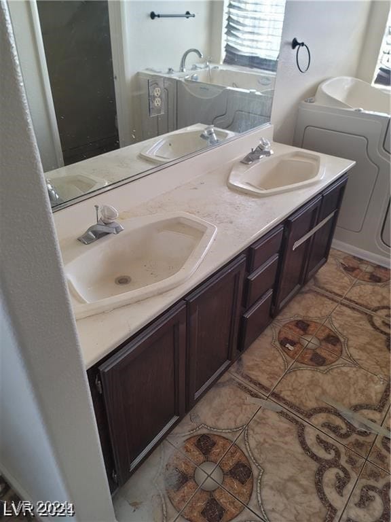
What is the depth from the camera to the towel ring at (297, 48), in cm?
225.0
